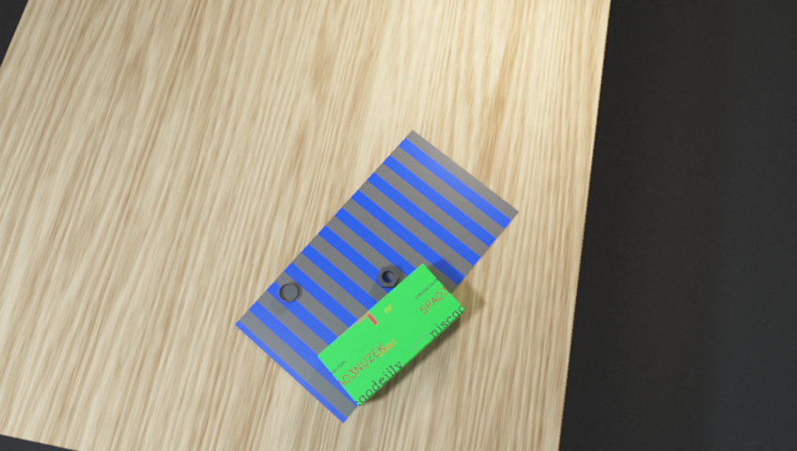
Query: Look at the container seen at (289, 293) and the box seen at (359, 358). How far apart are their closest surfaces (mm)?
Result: 100
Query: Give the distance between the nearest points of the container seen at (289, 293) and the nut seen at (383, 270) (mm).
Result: 130
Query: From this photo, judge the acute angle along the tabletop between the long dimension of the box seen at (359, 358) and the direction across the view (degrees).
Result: 42
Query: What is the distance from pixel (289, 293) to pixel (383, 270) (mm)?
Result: 160
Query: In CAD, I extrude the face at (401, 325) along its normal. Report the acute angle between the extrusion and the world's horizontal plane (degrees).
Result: 90
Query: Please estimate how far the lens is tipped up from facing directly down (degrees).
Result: 16
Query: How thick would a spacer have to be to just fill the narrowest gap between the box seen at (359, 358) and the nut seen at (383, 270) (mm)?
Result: 8
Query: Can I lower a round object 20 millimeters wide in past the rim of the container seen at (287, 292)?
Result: Yes
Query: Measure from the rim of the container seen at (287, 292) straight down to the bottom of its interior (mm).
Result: 10
